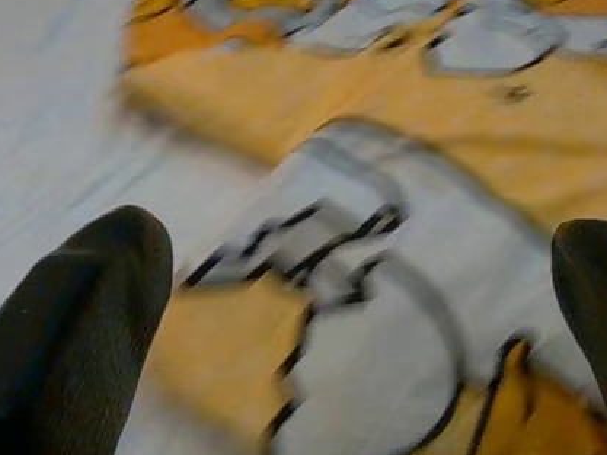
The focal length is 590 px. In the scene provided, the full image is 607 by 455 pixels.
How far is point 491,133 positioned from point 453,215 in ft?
0.216

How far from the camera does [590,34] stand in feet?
1.934

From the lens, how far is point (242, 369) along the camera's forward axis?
0.310m

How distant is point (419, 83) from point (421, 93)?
10mm

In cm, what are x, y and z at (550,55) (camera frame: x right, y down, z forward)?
(18.1, -12.6, 41.8)

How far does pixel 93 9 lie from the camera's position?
2.035 feet

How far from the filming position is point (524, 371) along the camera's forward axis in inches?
12.69

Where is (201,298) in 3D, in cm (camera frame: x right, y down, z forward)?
(-5.5, 3.8, 31.9)

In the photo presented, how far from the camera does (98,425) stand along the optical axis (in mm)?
73

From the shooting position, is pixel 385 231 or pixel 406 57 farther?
pixel 406 57

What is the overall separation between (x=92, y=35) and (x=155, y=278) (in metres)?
0.548

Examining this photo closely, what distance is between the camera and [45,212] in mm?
382

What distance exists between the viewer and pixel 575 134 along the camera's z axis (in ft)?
1.188

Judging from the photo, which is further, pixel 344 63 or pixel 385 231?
pixel 344 63

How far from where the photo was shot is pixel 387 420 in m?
0.311

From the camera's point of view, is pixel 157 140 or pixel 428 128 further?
pixel 157 140

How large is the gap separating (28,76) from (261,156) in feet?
0.813
